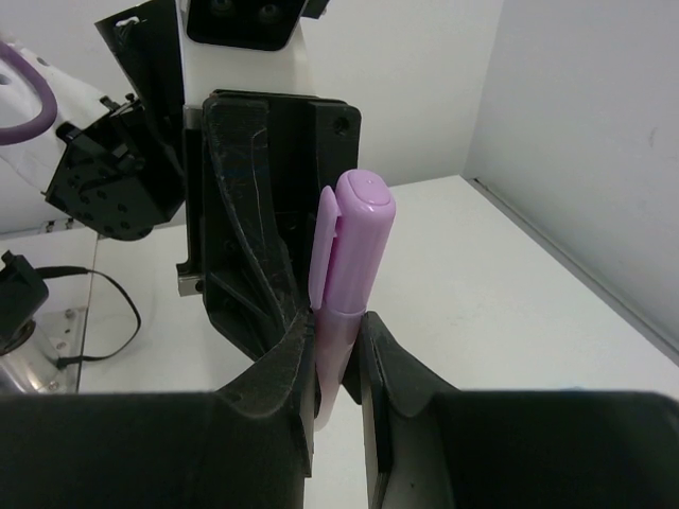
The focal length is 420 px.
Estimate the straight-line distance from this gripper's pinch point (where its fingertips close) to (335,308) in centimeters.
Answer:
2.8

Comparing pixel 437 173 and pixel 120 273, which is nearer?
pixel 120 273

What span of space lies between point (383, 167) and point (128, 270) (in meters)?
0.563

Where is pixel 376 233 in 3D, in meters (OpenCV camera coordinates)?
(0.008, -0.006, 0.103)

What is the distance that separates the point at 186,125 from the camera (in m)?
0.159

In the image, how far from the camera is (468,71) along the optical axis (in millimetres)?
852

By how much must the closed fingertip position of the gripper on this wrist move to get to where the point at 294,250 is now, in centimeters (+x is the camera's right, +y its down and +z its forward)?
(-1.9, -2.6, 2.5)

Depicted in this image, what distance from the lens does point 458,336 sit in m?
0.522

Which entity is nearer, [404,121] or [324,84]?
[324,84]

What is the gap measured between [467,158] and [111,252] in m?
0.771

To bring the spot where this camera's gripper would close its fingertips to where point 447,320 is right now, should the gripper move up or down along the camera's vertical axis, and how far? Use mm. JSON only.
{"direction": "down", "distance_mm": 59}

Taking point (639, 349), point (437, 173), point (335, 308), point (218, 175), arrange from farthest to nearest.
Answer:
1. point (437, 173)
2. point (639, 349)
3. point (218, 175)
4. point (335, 308)

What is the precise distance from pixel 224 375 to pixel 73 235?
37.7cm

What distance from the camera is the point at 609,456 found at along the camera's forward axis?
3.1 centimetres

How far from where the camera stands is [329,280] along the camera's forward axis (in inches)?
4.56

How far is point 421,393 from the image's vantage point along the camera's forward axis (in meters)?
0.077

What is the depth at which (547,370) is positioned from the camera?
19.15 inches

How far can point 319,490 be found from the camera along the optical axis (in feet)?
1.282

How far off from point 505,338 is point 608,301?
7.26 inches

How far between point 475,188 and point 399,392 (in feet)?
2.556

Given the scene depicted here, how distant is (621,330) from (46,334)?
2.391ft

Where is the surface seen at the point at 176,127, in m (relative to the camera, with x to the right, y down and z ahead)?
(-0.095, -0.073, 0.234)

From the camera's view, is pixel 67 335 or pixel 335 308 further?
pixel 67 335

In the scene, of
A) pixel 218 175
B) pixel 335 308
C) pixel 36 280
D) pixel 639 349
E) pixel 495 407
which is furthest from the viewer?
pixel 639 349

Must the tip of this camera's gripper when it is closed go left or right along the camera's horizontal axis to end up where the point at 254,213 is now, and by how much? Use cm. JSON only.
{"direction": "left", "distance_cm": 3.0}

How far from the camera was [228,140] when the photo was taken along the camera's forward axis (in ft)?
0.472

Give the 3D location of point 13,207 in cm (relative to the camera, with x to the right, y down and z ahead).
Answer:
(-57.4, -8.7, 71.4)
